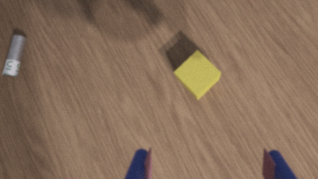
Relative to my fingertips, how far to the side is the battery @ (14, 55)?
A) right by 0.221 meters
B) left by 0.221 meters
B
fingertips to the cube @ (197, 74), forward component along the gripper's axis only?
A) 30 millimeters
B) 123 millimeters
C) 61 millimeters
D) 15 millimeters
B
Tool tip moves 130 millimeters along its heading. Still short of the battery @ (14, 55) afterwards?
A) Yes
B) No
A
